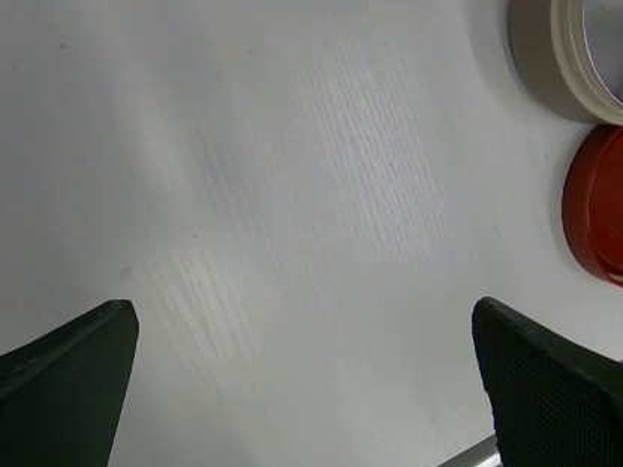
Q: How far does the spot at (340, 32) lie from the point of view of this shot?
A: 296 mm
Q: For this image, determine the depth of the spot at (364, 379).
A: 334 mm
Q: am i right that the spot at (168, 0) is further from camera than the spot at (381, 434)
(yes/no)
A: No
Q: Is the spot at (578, 30) nearer than 700 mm to the camera or not? (yes/no)
A: Yes
Q: From where this photo was taken, how far away is the spot at (466, 180)?
A: 335 mm
Q: distance the spot at (466, 180) and the spot at (364, 379)
A: 127 mm
Q: what depth is the spot at (280, 63) at
A: 288 mm
